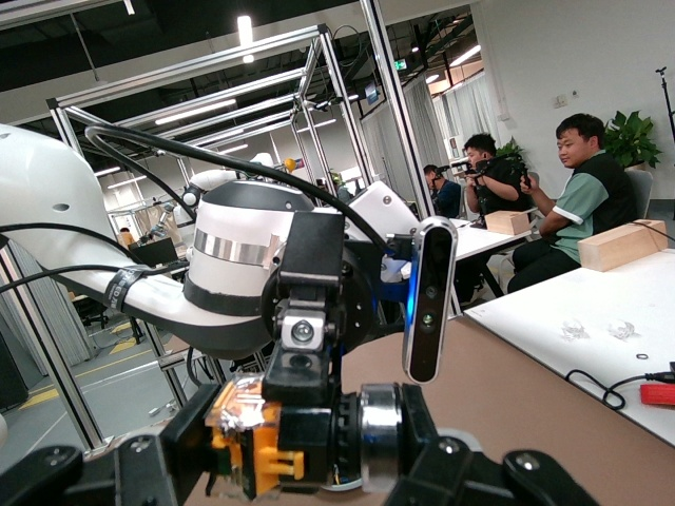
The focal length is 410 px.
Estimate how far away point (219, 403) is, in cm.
14.1
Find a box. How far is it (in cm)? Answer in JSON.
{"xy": [627, 242], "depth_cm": 131.5}
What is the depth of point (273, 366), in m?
0.148
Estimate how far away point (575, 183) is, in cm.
205.0
